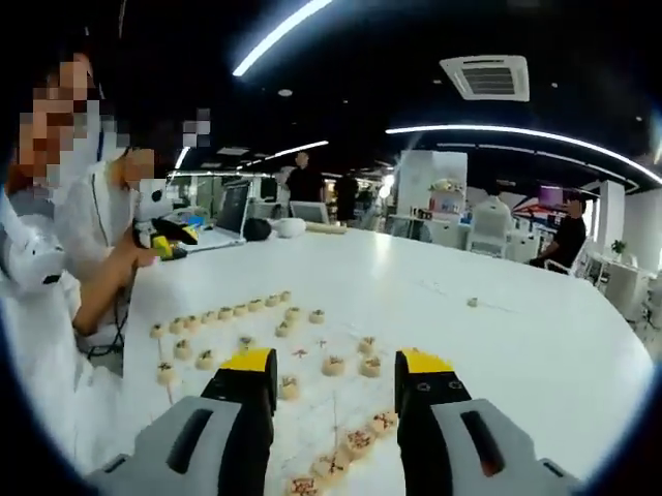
* **front-most of the point at (307, 224), the point at (322, 407):** The point at (322, 407)
* **farther from camera (the point at (465, 384) vs the point at (472, 250)):** The point at (472, 250)
* **measured depth of the point at (424, 211):** 3439 millimetres
* **camera depth of the point at (185, 270):** 498 millimetres
* **distance from camera to the point at (262, 342):** 263 millimetres
